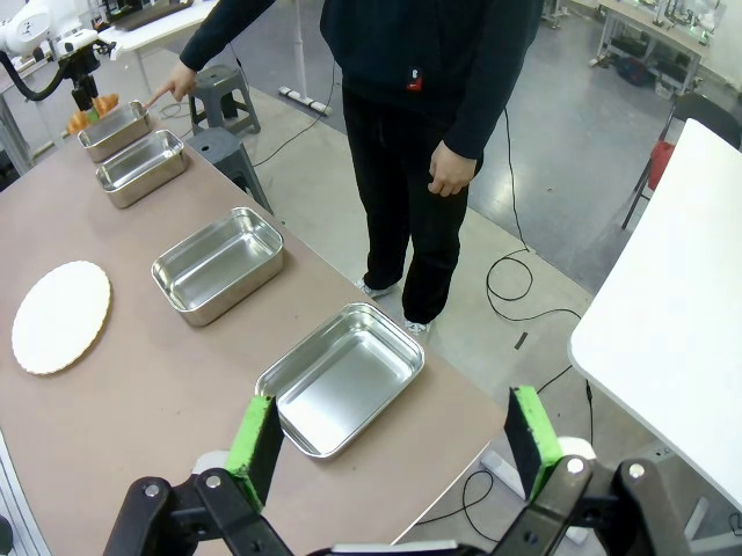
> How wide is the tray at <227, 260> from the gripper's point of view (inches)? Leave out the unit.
7.5
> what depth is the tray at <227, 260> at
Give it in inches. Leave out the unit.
25.2
